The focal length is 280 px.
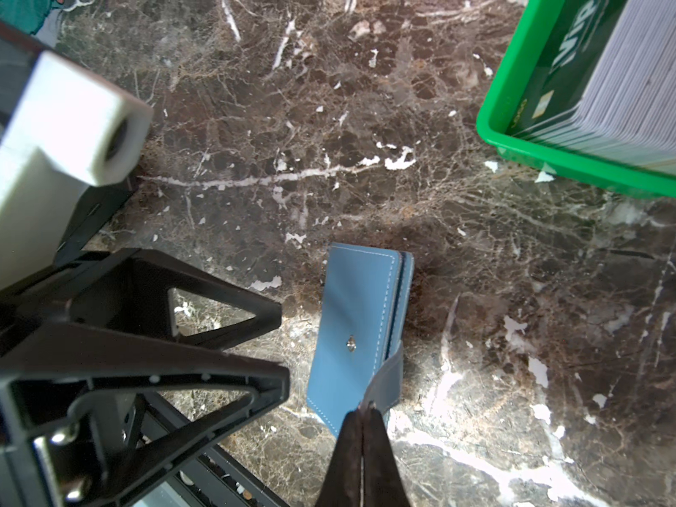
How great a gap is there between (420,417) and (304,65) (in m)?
0.257

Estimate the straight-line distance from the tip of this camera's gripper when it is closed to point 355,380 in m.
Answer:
0.061

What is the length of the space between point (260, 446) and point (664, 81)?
30.1 centimetres

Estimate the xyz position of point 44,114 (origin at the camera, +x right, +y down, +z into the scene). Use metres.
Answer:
(-0.086, -0.038, 0.092)

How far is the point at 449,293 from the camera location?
169 mm

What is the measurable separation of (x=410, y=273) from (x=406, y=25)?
0.167 meters

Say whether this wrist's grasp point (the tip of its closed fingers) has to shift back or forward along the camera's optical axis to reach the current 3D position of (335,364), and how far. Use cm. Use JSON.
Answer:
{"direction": "forward", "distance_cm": 7.6}

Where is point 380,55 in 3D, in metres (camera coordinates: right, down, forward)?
(0.031, -0.131, 0.204)

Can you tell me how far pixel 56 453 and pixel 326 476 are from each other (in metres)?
0.083

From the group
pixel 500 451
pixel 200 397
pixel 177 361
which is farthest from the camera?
pixel 200 397

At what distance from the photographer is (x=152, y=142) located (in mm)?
324

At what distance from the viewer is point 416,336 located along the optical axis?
0.577ft

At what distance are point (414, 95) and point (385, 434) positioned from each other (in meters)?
0.188

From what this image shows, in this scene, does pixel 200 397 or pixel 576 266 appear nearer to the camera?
pixel 576 266

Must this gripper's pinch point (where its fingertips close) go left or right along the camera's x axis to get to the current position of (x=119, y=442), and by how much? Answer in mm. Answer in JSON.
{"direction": "left", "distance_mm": 84}

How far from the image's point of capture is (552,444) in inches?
5.43

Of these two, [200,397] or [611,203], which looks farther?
[200,397]

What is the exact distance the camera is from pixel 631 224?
130mm

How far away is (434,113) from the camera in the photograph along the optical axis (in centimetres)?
18.2

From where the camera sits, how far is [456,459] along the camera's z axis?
0.522 ft

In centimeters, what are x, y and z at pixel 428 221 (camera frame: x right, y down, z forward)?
(5.8, -1.9, 17.8)

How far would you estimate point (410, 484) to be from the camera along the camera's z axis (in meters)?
0.170

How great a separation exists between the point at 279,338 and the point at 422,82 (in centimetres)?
20.0

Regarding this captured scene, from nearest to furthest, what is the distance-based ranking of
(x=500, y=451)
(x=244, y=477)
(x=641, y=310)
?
1. (x=641, y=310)
2. (x=500, y=451)
3. (x=244, y=477)

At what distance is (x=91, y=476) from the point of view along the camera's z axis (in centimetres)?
9.7

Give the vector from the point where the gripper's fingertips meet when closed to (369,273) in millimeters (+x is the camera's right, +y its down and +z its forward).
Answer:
(10, -43, 58)

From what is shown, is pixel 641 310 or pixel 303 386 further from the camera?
pixel 303 386
